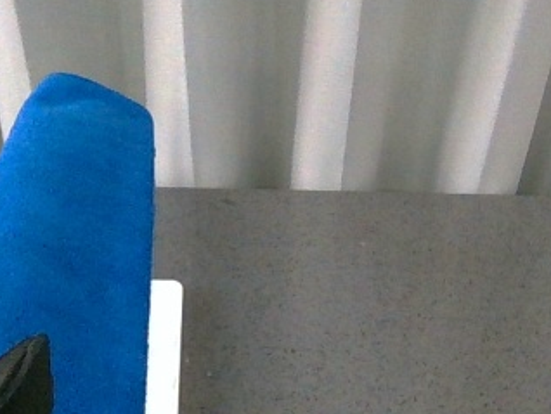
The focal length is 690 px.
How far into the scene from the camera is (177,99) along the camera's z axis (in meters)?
0.639

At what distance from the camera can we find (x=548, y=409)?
0.466 metres

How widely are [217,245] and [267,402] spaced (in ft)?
0.624

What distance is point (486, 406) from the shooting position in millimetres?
465

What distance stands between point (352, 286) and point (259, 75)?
0.229m

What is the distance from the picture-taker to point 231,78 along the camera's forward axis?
25.58 inches

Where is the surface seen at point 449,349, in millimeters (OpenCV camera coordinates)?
(129, 105, 512)

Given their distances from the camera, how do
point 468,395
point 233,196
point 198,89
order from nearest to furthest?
point 468,395 < point 198,89 < point 233,196

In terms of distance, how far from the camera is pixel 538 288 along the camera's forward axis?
1.920 ft

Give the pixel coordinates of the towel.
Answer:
[38, 278]

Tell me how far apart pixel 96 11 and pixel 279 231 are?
26.2cm

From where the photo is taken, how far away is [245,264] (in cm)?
59.1

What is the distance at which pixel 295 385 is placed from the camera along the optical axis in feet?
1.543

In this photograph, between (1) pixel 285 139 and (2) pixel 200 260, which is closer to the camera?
(2) pixel 200 260

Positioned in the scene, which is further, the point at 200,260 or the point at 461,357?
the point at 200,260

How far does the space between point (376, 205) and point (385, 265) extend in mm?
106

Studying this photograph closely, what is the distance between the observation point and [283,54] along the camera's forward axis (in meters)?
0.658

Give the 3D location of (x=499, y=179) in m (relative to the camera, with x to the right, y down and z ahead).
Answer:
(0.235, -0.029, 0.728)
